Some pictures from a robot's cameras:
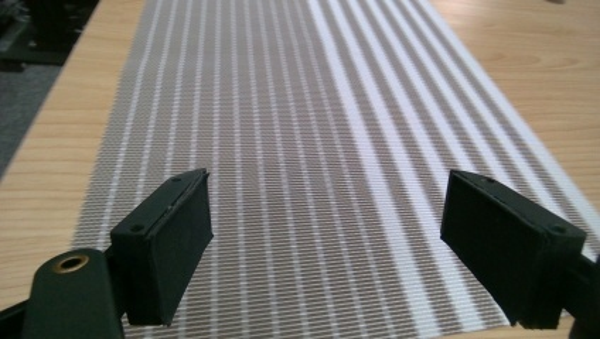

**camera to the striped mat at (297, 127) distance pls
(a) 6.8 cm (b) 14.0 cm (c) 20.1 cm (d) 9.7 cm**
(c)

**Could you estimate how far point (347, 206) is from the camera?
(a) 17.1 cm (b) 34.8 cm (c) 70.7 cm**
(a)

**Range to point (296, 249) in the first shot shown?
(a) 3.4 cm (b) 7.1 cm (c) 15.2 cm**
(c)

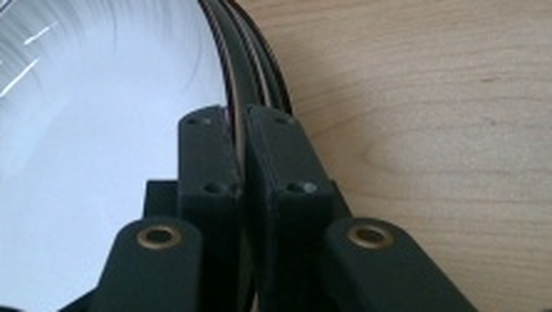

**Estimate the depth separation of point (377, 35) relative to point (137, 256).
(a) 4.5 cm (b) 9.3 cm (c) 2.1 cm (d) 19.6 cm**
(b)

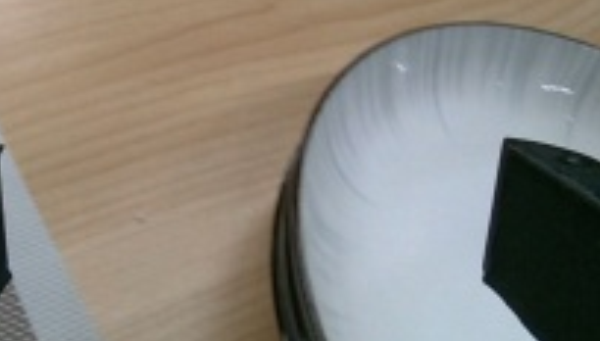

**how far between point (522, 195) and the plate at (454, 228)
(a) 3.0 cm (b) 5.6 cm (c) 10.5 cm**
(c)

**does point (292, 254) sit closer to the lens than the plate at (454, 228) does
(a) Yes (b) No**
(a)

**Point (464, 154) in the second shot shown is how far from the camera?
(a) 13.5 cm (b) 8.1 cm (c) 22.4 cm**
(a)

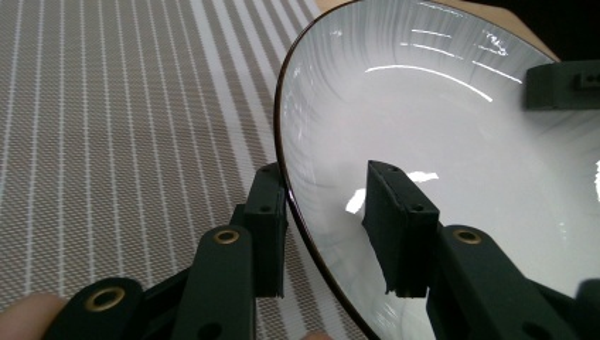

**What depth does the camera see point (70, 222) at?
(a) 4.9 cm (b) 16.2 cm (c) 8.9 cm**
(b)

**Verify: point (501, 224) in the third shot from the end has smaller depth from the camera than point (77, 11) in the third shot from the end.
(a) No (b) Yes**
(b)

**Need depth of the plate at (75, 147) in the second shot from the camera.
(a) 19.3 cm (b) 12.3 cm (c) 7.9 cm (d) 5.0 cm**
(a)

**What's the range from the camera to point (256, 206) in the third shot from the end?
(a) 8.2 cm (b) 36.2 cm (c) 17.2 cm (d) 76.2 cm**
(a)

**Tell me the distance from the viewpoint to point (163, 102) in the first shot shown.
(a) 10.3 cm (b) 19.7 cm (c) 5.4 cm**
(b)

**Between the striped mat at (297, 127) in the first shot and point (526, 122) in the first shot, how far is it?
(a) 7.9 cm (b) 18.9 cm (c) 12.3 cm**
(b)

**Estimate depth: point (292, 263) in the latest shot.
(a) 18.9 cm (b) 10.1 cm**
(a)

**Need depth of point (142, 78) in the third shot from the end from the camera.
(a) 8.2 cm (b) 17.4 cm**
(b)

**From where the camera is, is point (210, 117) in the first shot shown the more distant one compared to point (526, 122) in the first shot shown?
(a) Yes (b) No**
(b)

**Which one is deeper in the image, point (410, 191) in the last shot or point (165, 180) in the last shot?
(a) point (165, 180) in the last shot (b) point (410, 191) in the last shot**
(a)

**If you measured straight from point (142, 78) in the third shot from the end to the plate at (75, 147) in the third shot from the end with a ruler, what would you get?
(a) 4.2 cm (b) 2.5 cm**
(a)

